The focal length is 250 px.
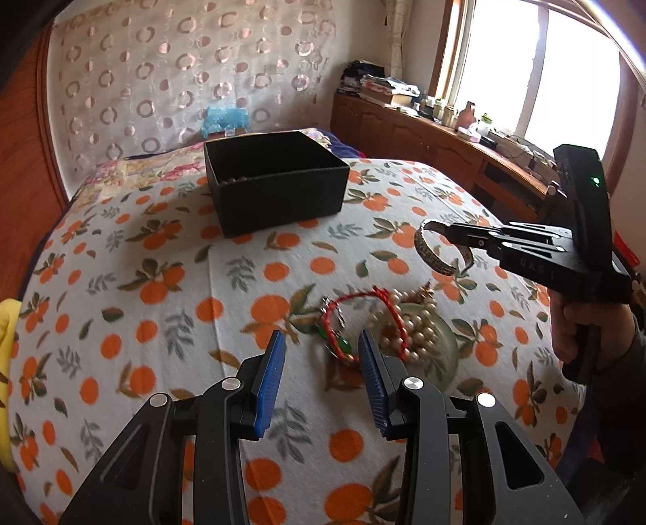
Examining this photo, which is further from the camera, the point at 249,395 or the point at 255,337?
the point at 255,337

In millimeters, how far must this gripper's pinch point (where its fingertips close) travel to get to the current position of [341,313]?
50

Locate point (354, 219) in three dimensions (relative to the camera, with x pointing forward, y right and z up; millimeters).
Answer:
(263, 34, 61)

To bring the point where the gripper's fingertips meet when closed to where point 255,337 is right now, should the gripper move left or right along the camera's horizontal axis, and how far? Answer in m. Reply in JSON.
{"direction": "left", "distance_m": 0.044}

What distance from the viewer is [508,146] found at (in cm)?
106.7

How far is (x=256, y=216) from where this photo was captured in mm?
215

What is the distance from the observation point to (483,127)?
3.715ft

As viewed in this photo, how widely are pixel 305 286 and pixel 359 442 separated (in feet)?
0.389

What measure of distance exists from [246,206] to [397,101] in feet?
5.870

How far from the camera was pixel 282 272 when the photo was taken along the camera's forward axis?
199 mm

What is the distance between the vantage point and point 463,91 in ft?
4.279

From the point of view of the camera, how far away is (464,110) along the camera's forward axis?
1131 millimetres

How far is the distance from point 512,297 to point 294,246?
24.3 centimetres

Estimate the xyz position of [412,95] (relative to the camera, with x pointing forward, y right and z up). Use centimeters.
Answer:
(139.5, 65.9, 132.1)

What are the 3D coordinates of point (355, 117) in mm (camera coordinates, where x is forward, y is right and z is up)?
(1724, 271, 1288)

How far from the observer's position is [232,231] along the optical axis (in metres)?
0.213

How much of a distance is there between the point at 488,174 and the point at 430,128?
1.488 ft

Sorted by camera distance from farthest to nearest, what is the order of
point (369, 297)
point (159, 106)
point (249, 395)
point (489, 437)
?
point (159, 106) > point (369, 297) > point (249, 395) > point (489, 437)

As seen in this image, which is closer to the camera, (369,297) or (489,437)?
(489,437)

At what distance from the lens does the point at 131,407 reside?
0.346ft

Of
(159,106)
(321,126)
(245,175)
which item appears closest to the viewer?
(245,175)

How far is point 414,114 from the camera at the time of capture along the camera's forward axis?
1.350 meters

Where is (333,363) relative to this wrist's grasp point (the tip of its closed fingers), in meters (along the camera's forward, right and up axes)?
(0.022, 0.007, -0.022)

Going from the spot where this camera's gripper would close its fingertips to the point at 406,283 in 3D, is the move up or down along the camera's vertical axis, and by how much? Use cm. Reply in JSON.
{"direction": "up", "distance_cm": 2.8}

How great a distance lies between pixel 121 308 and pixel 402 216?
12.01 inches

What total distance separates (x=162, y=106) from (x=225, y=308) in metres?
2.014

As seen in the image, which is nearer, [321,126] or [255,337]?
[255,337]
